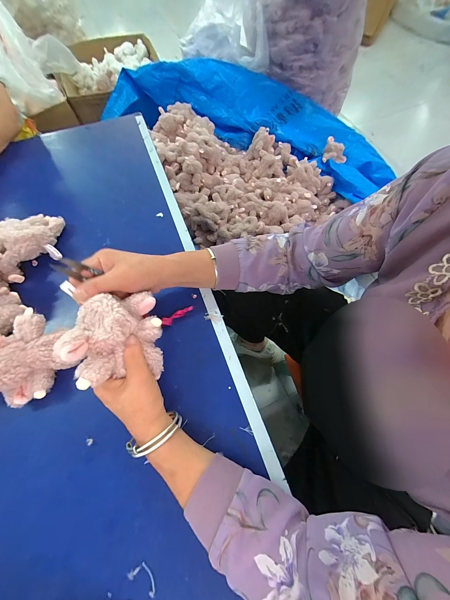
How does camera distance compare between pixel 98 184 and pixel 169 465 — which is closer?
pixel 169 465

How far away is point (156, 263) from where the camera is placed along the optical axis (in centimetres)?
31.1

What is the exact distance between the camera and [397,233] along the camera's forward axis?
0.772 feet

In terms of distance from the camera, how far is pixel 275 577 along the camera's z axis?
0.20 m

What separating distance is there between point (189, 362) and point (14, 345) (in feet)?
0.79

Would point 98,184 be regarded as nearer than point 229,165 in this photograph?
Yes

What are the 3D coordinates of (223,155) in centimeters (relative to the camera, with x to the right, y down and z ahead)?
(-0.6, -65.8, 103.0)

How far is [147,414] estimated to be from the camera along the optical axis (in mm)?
269

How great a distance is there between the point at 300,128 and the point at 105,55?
1182 mm

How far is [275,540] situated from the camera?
221 millimetres

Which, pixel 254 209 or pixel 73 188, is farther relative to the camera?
pixel 254 209

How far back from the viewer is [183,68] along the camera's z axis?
0.97 metres

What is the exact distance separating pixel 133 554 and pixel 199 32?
1619mm

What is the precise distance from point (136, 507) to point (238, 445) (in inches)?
5.80

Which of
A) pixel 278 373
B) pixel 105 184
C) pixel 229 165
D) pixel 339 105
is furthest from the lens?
pixel 339 105

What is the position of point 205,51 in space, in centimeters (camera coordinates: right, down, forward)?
(-9.0, -114.3, 103.9)

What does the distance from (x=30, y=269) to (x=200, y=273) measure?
12.87 inches

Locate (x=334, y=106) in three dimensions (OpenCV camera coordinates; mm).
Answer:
(581, -1020, 1196)

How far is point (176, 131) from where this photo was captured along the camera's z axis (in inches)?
37.84

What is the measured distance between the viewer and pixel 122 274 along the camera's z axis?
0.29 m

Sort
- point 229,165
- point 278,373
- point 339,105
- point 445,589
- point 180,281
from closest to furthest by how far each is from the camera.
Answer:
point 445,589 < point 180,281 < point 278,373 < point 229,165 < point 339,105

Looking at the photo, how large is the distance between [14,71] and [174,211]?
115.9cm

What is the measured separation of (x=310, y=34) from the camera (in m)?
0.87
